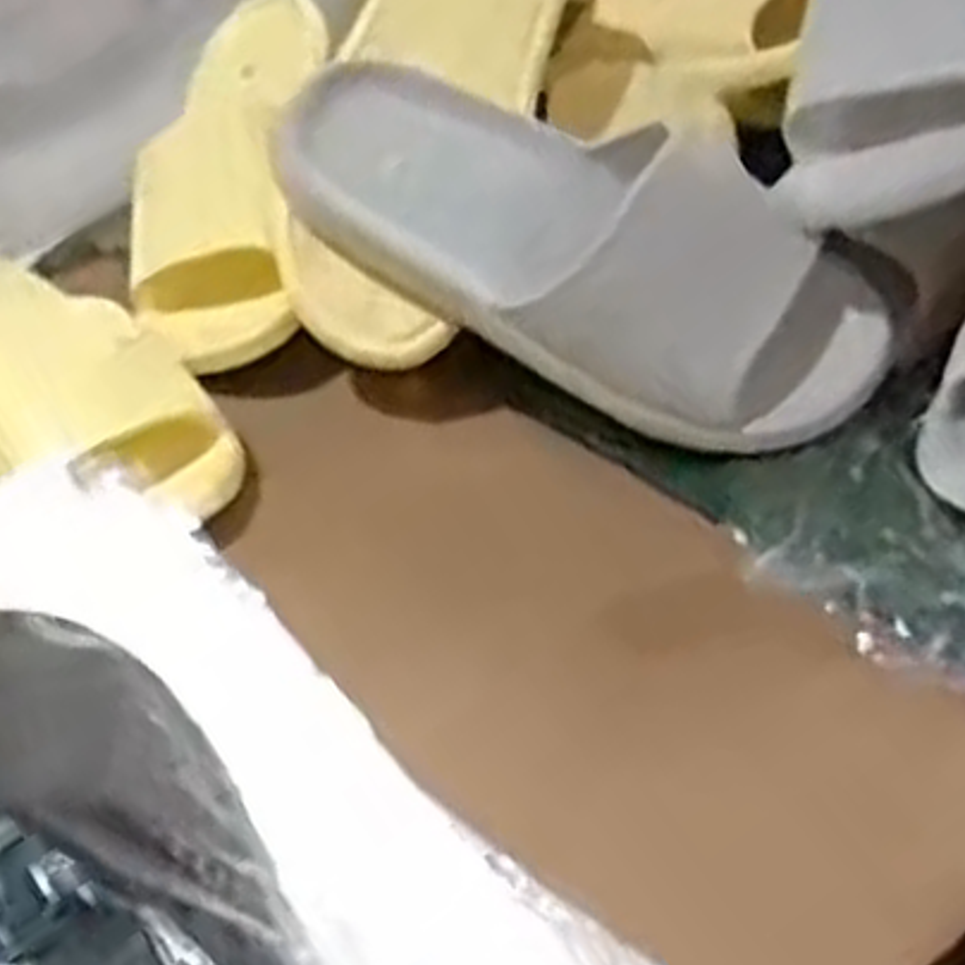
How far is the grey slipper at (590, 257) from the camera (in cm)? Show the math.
Edge pixels: (315, 78), (866, 401)
Physical size across the view ≈ 27.3 cm
Size in the image = √((866 − 315)² + (401 − 78)²) = 639 px
Focal length ≈ 1720 px
Depth = focal length × physical size / size in the image = 1720 × 27.3 / 639 = 73.5 cm
